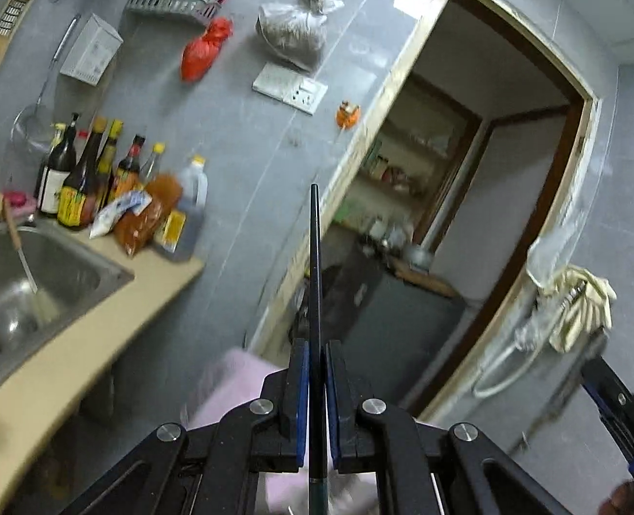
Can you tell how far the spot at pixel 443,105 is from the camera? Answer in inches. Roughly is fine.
71 inches.
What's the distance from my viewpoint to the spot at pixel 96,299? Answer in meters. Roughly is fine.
0.39 meters.
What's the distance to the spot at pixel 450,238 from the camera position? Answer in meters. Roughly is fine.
1.72 meters.
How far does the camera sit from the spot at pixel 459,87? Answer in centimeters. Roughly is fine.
169 centimeters.
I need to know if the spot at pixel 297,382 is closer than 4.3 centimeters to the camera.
No.
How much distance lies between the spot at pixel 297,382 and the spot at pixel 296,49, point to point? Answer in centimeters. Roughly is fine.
70 centimeters.
